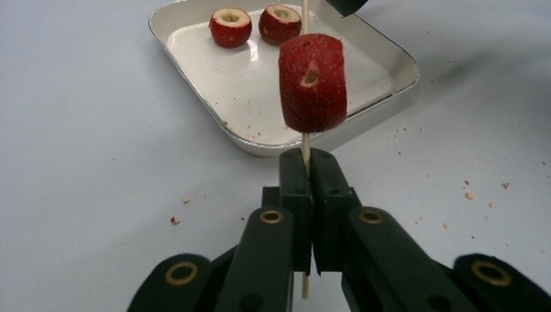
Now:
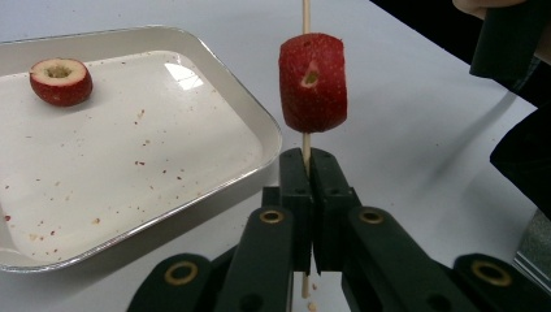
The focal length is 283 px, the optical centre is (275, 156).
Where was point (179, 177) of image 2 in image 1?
hidden
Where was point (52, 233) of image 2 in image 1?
[258, 134]
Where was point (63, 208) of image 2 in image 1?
[259, 118]
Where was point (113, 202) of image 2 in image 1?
hidden
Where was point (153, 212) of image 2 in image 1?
hidden
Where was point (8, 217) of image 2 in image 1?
[225, 122]
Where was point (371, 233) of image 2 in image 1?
on the gripper
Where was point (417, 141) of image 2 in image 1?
[533, 76]
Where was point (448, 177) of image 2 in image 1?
out of view
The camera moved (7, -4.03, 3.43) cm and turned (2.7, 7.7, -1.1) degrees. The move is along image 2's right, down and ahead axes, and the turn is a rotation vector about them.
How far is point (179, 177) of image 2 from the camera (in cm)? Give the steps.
In image 1: hidden, so can't triangulate
Depth ≈ 16.0 cm
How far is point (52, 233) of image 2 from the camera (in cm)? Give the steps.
In image 1: (258, 134)
Lens distortion: small
Without the rotation = (258, 134) rotated by (-2.7, -7.7, 1.1) degrees = (220, 146)
Shift in x = 220 - 52 = 168 px
Pixels from centre = 220 - 275 = -55 px
Depth = (focal length × move right - pixels from centre × move ahead) / shift = (283 × 7 - (-55) × 3.43) / 168 = (1981 - (-188.65)) / 168 = 2169.65 / 168 = 12.9 cm
